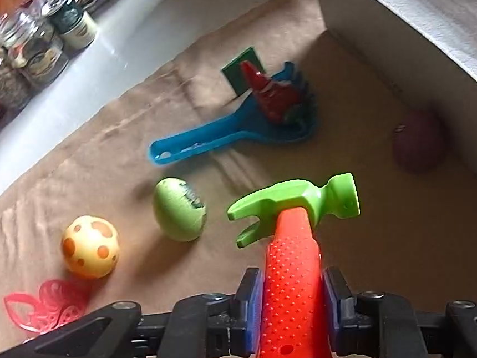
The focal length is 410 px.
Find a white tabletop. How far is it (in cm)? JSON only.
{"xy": [82, 76], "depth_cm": 55.4}
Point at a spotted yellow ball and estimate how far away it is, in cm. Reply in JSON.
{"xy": [90, 246], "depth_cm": 36.2}
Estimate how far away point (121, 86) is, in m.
0.52
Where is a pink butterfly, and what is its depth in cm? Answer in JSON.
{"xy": [46, 303], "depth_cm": 36.2}
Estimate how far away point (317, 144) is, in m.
0.40
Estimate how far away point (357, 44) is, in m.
0.41
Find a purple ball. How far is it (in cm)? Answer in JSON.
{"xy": [419, 148], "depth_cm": 33.3}
